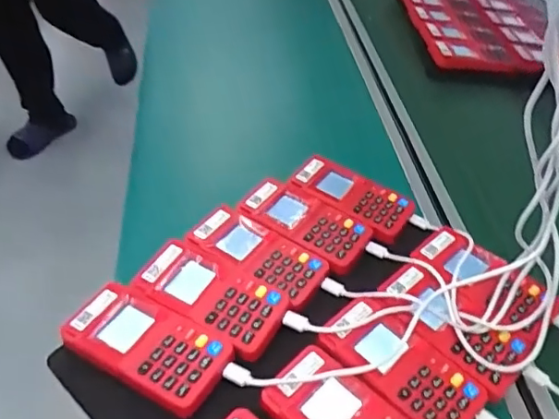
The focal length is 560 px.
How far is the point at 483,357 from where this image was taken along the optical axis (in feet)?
1.40

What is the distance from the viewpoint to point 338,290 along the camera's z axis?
47.6cm

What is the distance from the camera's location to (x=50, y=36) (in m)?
1.34

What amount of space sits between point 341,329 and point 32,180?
1198 millimetres

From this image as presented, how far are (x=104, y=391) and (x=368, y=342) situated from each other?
0.641 feet

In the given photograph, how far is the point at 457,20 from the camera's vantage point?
849 millimetres

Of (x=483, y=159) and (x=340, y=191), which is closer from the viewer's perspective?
(x=340, y=191)

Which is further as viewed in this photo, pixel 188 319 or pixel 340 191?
pixel 340 191

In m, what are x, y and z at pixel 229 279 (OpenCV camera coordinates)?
(-0.040, 0.056, 0.449)

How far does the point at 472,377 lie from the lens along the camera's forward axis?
1.361 feet

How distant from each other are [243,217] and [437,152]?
0.56 metres

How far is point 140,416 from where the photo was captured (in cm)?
38.3

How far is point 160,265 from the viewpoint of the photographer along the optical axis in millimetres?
452

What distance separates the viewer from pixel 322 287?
0.47m

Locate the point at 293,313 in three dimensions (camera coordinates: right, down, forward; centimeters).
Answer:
(1.1, 8.0, 43.3)

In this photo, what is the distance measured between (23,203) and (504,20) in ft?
3.81

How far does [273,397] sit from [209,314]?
80mm

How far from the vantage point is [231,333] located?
416mm

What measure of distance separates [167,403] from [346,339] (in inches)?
5.41

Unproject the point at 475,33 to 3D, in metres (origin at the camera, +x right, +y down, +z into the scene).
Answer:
(0.291, -0.262, 0.839)

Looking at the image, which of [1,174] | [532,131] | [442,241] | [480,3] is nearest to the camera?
[532,131]

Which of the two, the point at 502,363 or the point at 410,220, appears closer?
the point at 502,363

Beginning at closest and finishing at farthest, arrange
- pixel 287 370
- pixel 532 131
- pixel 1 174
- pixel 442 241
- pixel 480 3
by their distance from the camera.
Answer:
1. pixel 532 131
2. pixel 287 370
3. pixel 442 241
4. pixel 480 3
5. pixel 1 174
